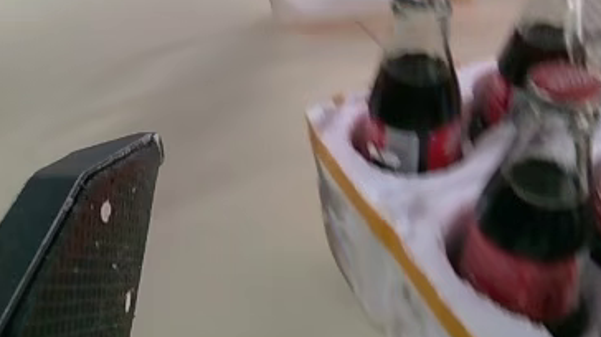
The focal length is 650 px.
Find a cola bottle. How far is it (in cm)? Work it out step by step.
Position in the image: (524, 246)
Opposite edges: (481, 195), (586, 204)
Size in pixels = √((586 − 481)² + (204 − 195)²) = 105 px
Real size ≈ 3.9 cm
Depth = focal length × real size / size in pixels = 650 × 3.9 / 105 = 24.1 cm
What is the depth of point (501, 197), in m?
0.25
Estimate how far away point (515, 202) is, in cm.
24.9
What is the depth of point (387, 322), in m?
0.33
